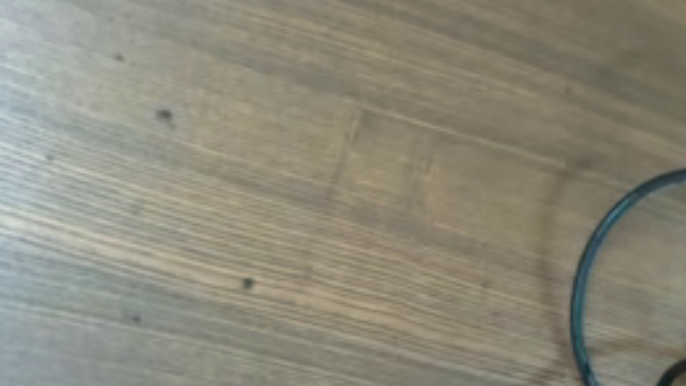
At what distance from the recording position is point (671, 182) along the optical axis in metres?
0.42

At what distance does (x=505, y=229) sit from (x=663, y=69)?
125mm

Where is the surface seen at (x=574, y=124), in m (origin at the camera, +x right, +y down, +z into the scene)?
(0.116, -0.034, 0.416)

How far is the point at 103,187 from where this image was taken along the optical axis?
37.4 cm

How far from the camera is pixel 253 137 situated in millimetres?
388

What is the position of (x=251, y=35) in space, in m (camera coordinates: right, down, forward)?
(-0.039, -0.070, 0.394)

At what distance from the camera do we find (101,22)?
0.38m

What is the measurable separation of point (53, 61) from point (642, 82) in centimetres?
27.7

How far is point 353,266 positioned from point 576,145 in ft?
0.42

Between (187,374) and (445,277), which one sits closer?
(187,374)

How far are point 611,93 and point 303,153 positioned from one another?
6.30 inches

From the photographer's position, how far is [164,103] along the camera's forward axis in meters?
0.38

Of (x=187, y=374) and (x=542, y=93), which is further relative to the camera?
(x=542, y=93)

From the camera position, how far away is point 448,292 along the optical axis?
39.3 centimetres

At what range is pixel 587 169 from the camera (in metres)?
0.41

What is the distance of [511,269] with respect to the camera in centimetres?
40.0

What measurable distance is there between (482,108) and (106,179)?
0.561 feet

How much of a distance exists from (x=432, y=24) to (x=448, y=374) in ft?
0.54

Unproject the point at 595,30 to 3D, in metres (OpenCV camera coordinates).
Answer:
(0.129, -0.084, 0.425)

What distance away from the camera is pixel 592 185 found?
41.3cm
